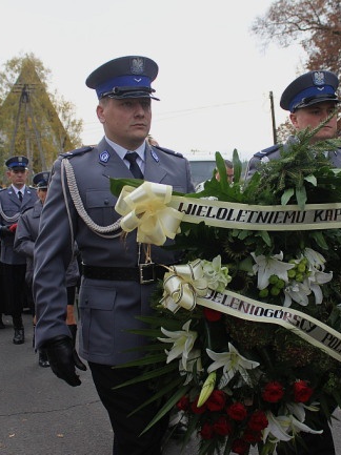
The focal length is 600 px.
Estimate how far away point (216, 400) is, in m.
2.14
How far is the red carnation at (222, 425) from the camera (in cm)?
219.1
